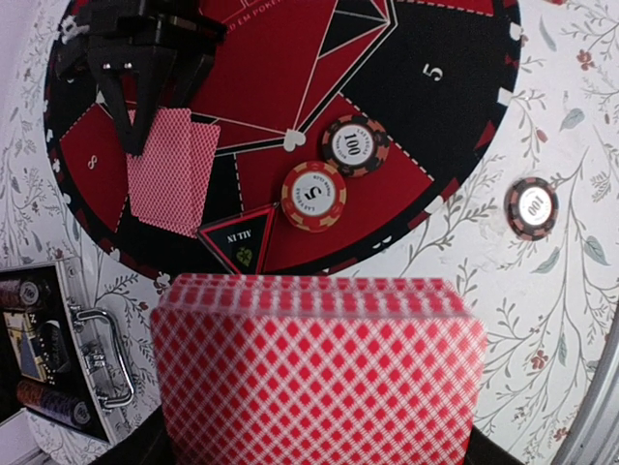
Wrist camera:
Question: Pixel (465,146) closer than pixel (197,203)? Answer yes or no.
Answer: Yes.

Question: Calculate the distance from pixel (532,64) to pixel (465,146). (Unit: centimeters) A rough figure will do. Don't use digits.
Answer: Nine centimetres.

Question: depth of pixel (515,415)
(Unit: centimeters) A rough figure will do. Don't use digits.
Answer: Twenty centimetres.

Question: How far away from the viewer does pixel (492,114) sit in centimeters? A rough figure will do. Don't use digits.
Answer: Nineteen centimetres.

Question: What's the depth to pixel (438,263) in centimeters? A rough figure will do. Don't use digits.
Answer: Twenty-one centimetres.

Question: what is distance between pixel (197,203) and pixel (492,114)
(Unit: centimeters) A rough figure will do. Don't use digits.
Answer: Twenty-two centimetres.

